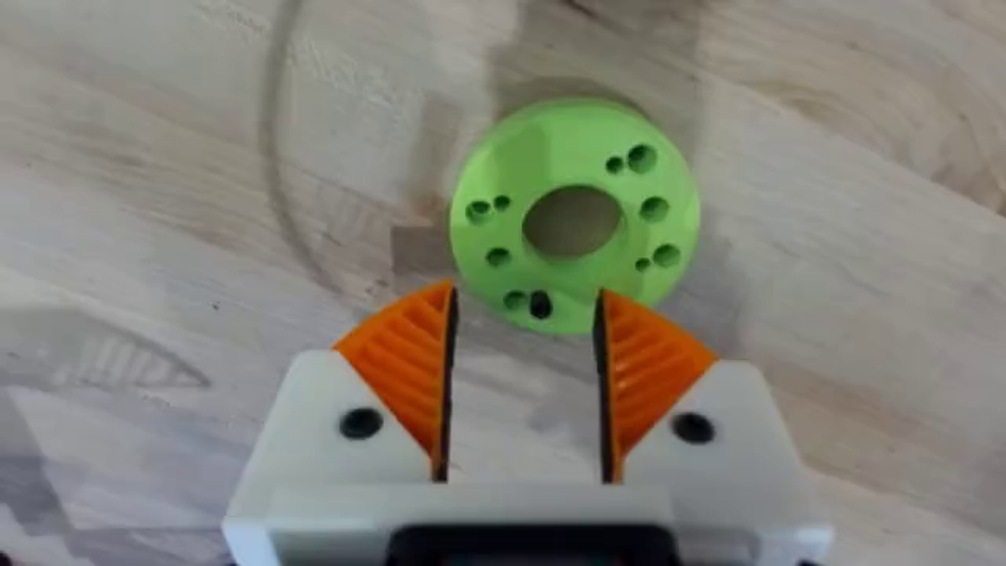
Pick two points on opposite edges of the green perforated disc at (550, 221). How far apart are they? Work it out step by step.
True size ≈ 8.7 cm
Opposite edges: (457, 262), (686, 164)
Size in pixels = √((686 − 457)² + (262 − 164)²) = 249 px
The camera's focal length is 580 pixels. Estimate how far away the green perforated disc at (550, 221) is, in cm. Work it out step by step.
Depth = focal length × true size ÷ size in pixels = 580 × 8.7 ÷ 249 = 20.3 cm
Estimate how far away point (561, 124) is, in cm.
18.7
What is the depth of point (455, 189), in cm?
21.9
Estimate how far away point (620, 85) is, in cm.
20.1
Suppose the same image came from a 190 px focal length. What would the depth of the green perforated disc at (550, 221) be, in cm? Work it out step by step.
Depth = focal length × true size ÷ size in pixels = 190 × 8.7 ÷ 249 = 6.6 cm
